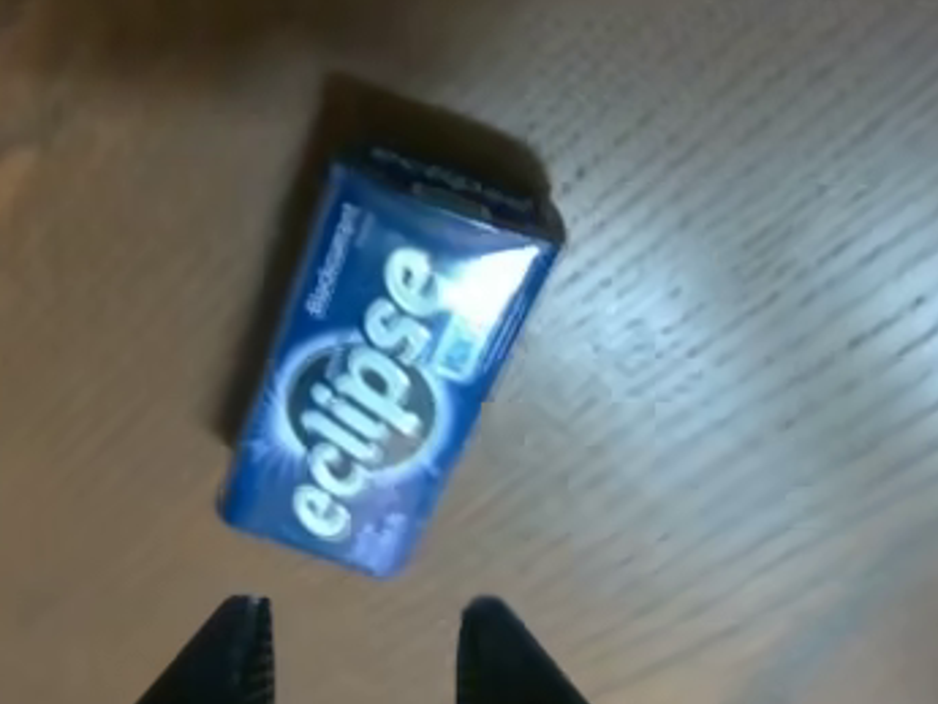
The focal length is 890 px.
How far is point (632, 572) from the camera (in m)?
0.19
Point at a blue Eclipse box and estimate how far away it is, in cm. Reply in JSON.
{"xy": [433, 243], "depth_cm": 13.8}
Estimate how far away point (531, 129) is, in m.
0.15
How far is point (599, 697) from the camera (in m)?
0.21
